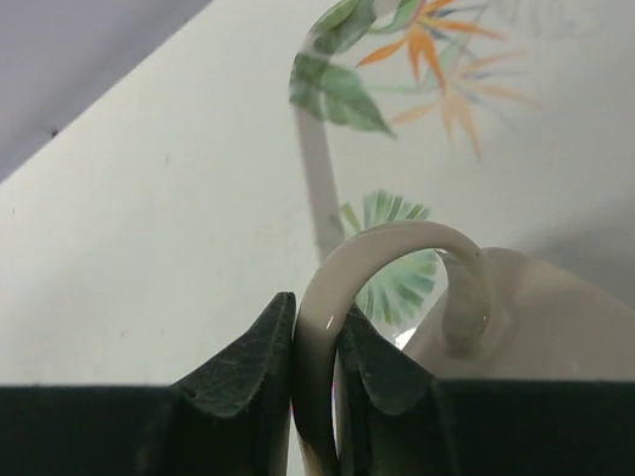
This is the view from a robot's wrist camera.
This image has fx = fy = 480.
### Is the surface at x=410, y=318 farther from the camera than the surface at x=334, y=437?
yes

### Is the surface at x=87, y=201 farther from the camera than the surface at x=415, y=26?
yes

### Is the surface at x=194, y=152 farther from the camera than the surface at x=1, y=162?
no

### does the surface at x=606, y=76 sit further than 6.2 inches away from the lens
yes

### how far between the surface at x=415, y=26 and the surface at x=194, y=152
No need to be exact.
7 inches

### The surface at x=334, y=437 and the surface at x=606, y=76: distance? No need to be exact.
7 inches

